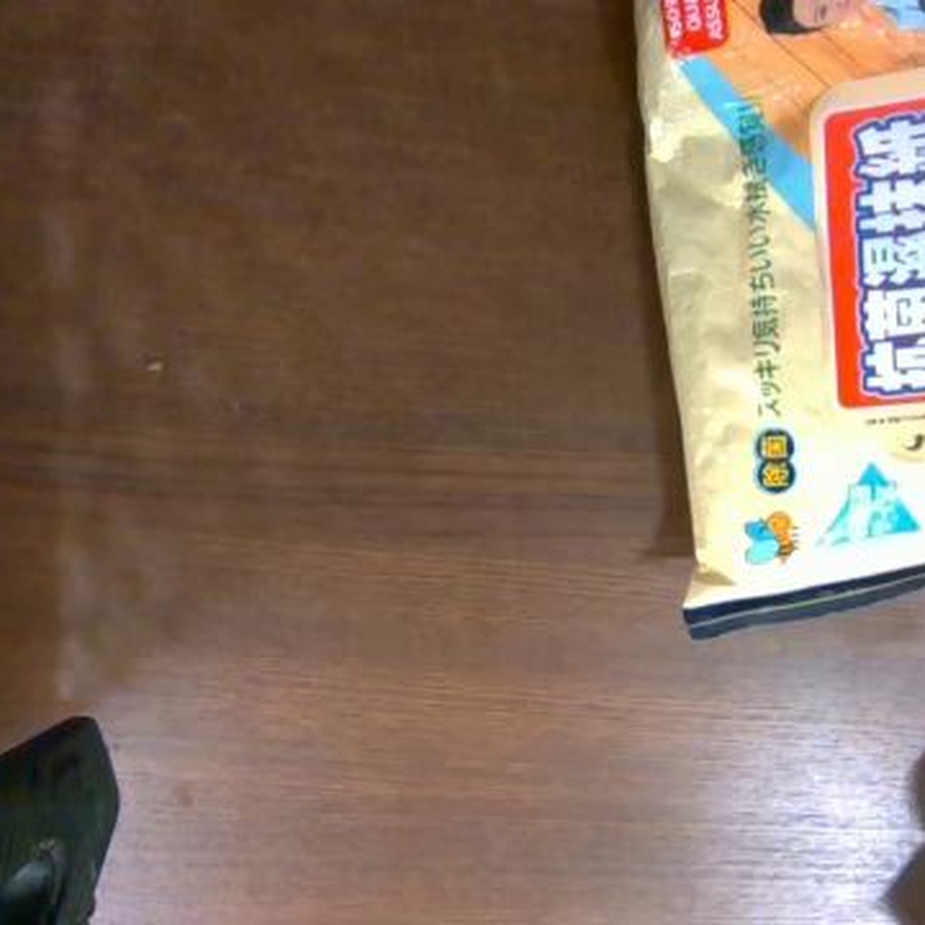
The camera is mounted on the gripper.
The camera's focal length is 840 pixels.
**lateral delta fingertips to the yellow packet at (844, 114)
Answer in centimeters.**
The off-center distance of the yellow packet at (844, 114) from the gripper centerline is 8.9 cm right.

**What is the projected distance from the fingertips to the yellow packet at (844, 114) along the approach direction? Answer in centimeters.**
Along the tool axis, the yellow packet at (844, 114) sits beyond the tool tip by 17.9 cm.

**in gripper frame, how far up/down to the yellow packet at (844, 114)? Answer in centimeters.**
The up/down offset of the yellow packet at (844, 114) from the tool axis, in the gripper's frame, is 5.8 cm up.

